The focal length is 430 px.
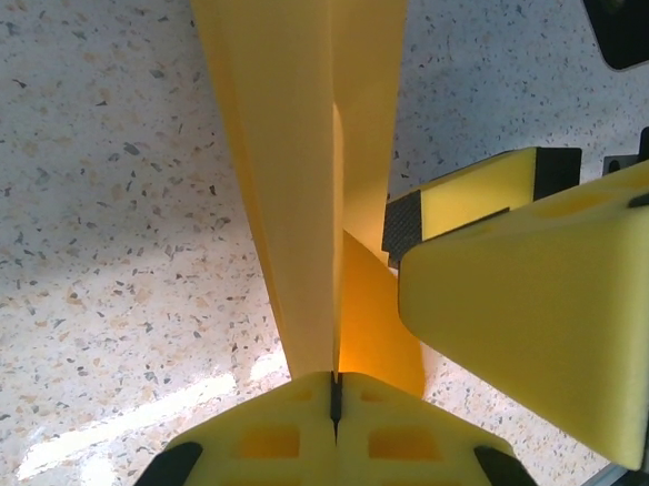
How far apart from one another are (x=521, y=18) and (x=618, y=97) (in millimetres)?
89

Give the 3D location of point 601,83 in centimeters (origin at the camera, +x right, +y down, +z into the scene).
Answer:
(15.8, -9.1, 24.0)

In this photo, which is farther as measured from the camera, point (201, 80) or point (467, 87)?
point (467, 87)

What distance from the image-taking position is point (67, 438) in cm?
14.5

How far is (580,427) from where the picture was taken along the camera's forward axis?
0.199 feet

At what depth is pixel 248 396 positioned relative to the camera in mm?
172

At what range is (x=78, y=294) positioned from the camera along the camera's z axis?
0.464 ft

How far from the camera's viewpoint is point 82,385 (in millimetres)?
145

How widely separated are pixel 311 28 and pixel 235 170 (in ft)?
0.201

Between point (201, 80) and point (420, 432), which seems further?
point (201, 80)

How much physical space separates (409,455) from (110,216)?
11.9 cm

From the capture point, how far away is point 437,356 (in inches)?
8.35

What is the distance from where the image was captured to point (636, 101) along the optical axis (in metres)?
0.255

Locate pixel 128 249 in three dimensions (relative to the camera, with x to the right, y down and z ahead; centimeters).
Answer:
(-6.6, 0.2, 14.6)

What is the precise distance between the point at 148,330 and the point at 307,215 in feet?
0.266

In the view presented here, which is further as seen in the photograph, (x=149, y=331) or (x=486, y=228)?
(x=149, y=331)

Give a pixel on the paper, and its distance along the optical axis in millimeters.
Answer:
(298, 139), 105 millimeters

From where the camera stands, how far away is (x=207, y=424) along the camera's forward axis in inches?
2.74
